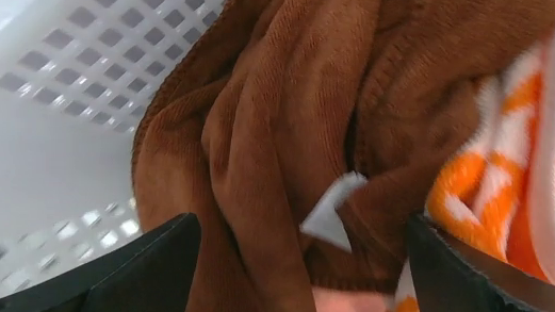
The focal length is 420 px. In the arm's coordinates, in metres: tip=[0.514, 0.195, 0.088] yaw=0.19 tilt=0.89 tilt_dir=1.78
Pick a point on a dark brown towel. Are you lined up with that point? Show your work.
Dark brown towel: pixel (344, 50)
Where the gripper would land if it went straight down: (302, 221)
Error right in the image: about 0.015 m
Error up in the image: about 0.057 m
Image right, in the arm's axes = (cos(yaw), sin(yaw)) = (cos(0.19), sin(0.19)) = (0.982, 0.189)
Image up, in the arm's axes = (-sin(yaw), cos(yaw)) = (-0.189, 0.982)
Move = error right * image right + error up * image up = 0.015 * (0.982, 0.189) + 0.057 * (-0.189, 0.982) = (0.004, 0.059) m
New position = tip + move = (0.514, 0.195) + (0.004, 0.059) = (0.518, 0.254) m
Length of the move = sqrt(0.004^2 + 0.059^2) = 0.059 m
Lined up (within 0.02 m)? 0.059 >= 0.02, so no
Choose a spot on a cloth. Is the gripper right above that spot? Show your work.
Cloth: pixel (550, 189)
Where the gripper would land if it went straight down: (302, 221)
Error right in the image: about 0.073 m
Error up in the image: about 0.013 m
Image right, in the arm's axes = (cos(yaw), sin(yaw)) = (cos(0.19), sin(0.19)) = (0.982, 0.189)
Image up, in the arm's axes = (-sin(yaw), cos(yaw)) = (-0.189, 0.982)
Move = error right * image right + error up * image up = 0.073 * (0.982, 0.189) + 0.013 * (-0.189, 0.982) = (0.069, 0.027) m
New position = tip + move = (0.514, 0.195) + (0.069, 0.027) = (0.583, 0.222) m
Length of the move = sqrt(0.069^2 + 0.027^2) = 0.074 m
Lined up (within 0.02 m)? 0.074 >= 0.02, so no
